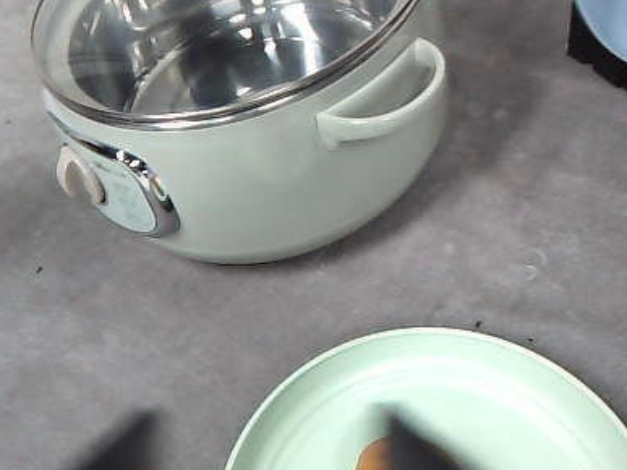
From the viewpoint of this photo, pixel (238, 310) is 45.2 cm away.
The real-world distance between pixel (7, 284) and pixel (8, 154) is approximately 14.0 cm.
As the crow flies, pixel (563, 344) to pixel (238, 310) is 18.6 cm.
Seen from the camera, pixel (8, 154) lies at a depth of 59.1 cm.
